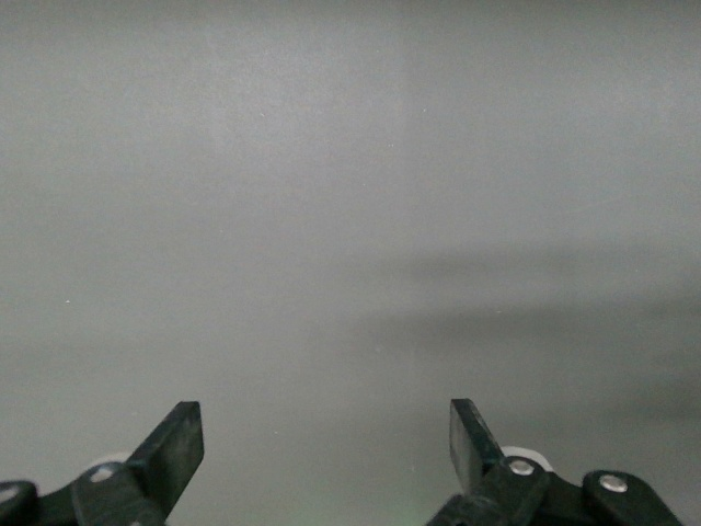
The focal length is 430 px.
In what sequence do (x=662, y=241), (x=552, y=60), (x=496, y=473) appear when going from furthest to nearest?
(x=662, y=241) > (x=552, y=60) > (x=496, y=473)

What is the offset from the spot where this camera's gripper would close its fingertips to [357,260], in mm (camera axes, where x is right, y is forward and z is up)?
(15, 348, 71)

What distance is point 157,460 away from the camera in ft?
0.39

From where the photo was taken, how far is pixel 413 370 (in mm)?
546

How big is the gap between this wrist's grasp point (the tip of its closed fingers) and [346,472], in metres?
0.48

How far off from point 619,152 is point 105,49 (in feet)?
1.91

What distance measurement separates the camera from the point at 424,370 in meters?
0.55

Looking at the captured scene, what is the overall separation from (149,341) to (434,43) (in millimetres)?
494

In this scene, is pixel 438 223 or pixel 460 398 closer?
pixel 438 223

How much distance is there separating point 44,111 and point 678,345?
81.0 centimetres

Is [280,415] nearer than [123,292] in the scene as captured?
No

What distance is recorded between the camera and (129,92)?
0.47 meters

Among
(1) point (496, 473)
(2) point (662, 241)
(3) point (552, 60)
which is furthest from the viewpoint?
(2) point (662, 241)

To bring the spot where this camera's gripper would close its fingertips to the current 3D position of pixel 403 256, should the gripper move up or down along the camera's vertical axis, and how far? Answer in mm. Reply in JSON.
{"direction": "up", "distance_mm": 75}

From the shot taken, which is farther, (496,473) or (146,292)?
(146,292)

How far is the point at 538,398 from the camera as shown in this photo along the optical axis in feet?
1.81

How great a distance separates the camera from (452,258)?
1.669ft

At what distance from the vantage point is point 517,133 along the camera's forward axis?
472 millimetres

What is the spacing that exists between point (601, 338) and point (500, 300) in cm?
14.0

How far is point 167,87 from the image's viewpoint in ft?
1.54

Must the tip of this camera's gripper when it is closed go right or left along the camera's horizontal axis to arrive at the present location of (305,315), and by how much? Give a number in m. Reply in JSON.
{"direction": "left", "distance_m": 0.051}

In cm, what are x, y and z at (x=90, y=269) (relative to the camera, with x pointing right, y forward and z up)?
(-32.8, 52.4, -0.2)

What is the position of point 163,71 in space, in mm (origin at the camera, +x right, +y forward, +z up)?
(-210, 466, 217)

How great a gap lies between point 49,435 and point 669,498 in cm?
86.3

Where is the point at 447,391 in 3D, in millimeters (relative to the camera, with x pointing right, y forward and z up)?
(122, 552, -162)

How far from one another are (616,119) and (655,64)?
6.5 cm

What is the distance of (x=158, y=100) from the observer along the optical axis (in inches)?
18.64
